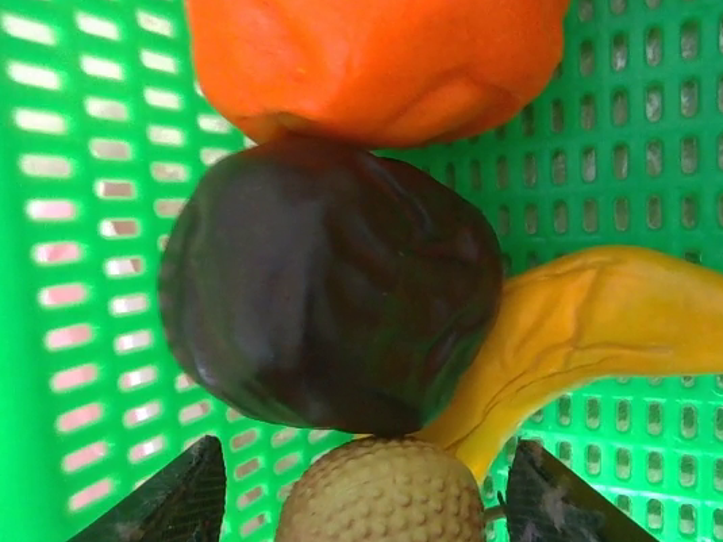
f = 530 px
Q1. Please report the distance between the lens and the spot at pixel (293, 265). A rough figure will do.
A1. 3 inches.

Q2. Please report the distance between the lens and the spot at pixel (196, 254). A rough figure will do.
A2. 4 inches.

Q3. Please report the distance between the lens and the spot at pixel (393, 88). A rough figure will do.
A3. 3 inches.

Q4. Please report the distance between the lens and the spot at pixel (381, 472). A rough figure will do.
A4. 3 inches.

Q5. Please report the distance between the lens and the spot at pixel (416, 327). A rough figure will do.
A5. 3 inches.

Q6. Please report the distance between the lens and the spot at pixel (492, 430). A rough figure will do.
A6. 4 inches.

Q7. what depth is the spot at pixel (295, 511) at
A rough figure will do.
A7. 3 inches.

